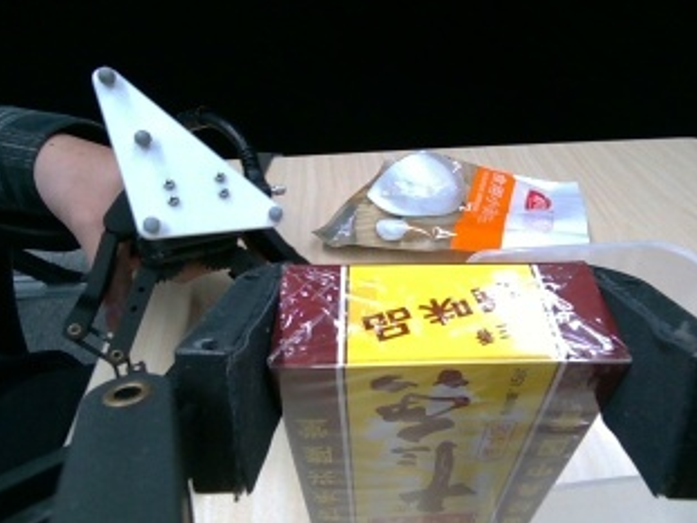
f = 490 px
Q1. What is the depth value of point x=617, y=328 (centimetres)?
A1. 8.0cm.

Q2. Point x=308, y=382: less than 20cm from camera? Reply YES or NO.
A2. YES.

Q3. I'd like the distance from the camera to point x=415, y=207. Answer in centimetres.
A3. 40.2cm.

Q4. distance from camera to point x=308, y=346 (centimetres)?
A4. 7.9cm.

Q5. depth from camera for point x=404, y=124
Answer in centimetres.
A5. 85.0cm.

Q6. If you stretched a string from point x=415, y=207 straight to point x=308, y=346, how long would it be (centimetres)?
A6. 33.4cm.

